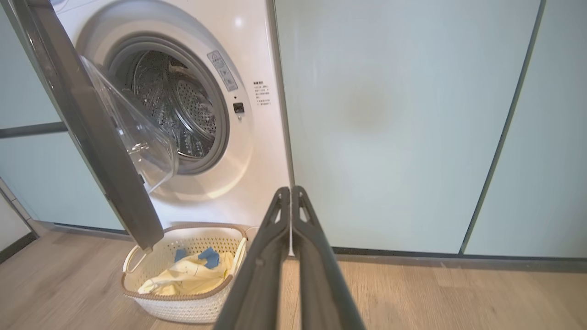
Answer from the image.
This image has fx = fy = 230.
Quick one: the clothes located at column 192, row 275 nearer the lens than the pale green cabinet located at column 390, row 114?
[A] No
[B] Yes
[A]
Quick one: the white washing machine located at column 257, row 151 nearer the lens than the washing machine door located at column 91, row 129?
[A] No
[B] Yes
[A]
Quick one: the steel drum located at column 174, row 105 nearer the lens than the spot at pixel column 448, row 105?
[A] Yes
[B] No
[B]
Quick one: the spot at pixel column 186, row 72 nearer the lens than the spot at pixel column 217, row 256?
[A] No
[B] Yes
[B]
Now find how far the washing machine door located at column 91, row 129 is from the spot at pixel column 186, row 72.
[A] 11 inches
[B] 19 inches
[A]
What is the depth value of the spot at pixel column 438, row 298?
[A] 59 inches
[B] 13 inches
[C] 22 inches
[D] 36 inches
[C]
